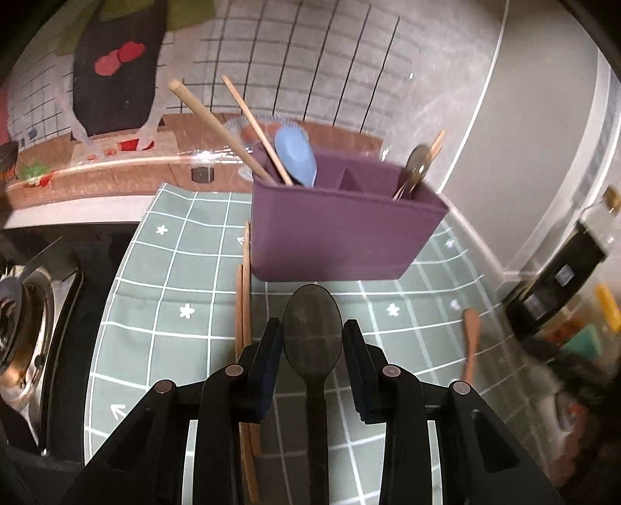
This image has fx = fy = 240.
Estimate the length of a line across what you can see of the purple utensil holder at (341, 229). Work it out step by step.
Real size: about 13.5 cm
Edges: (349, 153), (349, 281)
Apparent size = 281 - 153 = 128 px
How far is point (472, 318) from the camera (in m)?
0.249
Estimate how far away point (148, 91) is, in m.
0.189
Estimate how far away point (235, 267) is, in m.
0.233
